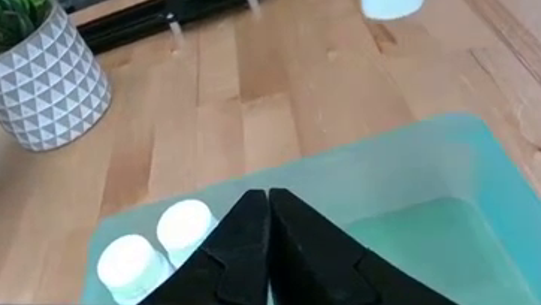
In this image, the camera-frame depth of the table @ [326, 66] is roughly 497 mm.
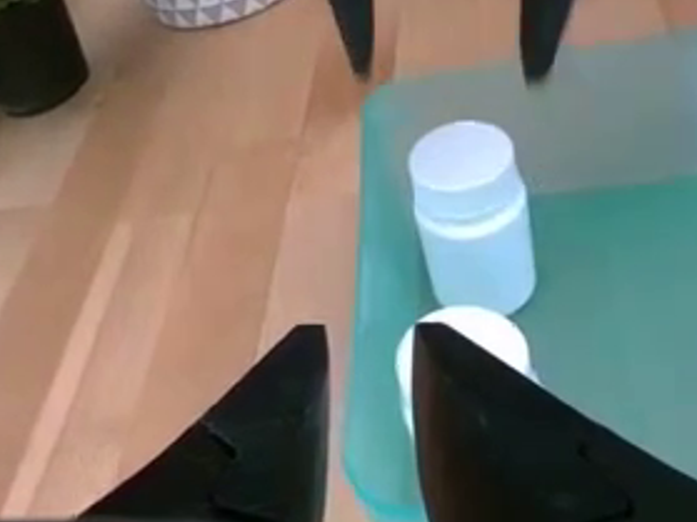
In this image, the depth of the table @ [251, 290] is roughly 361 mm.
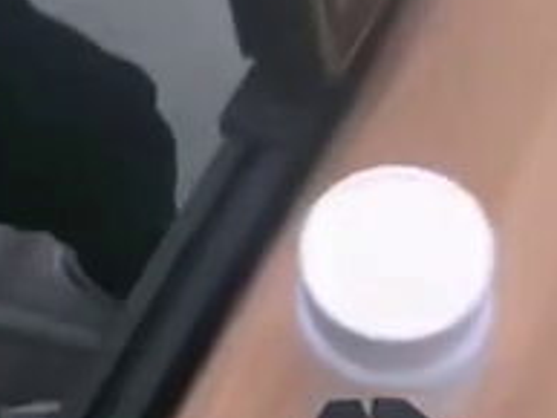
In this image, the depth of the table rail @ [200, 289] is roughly 237 mm.
